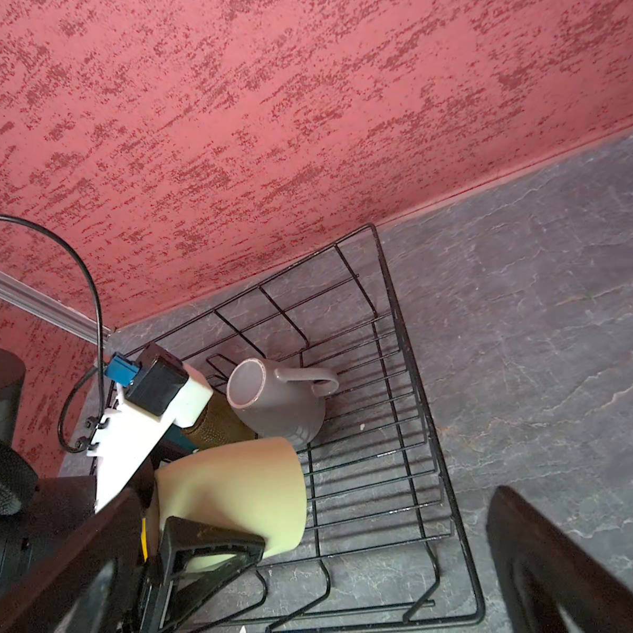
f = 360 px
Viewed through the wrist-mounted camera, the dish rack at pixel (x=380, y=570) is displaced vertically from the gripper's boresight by 0.280 m down.
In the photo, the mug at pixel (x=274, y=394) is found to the left of the gripper.
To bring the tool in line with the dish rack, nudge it right.
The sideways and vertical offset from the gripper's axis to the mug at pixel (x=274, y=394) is 0.038 m left and 0.148 m down.
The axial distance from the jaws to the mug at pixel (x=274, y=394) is 0.228 m.
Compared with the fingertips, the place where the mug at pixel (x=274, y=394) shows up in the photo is higher.
